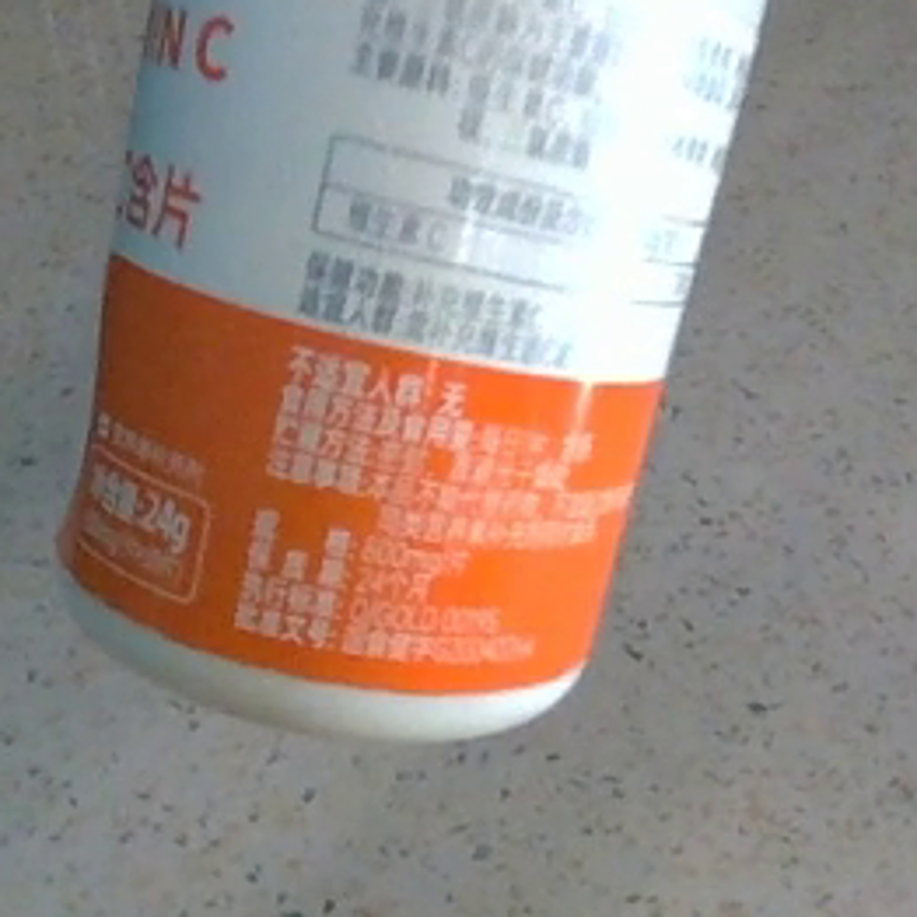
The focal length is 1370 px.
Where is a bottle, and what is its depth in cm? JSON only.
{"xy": [446, 57], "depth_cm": 8.6}
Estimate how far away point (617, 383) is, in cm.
9.8
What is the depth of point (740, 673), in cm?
32.0
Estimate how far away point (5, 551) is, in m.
0.332
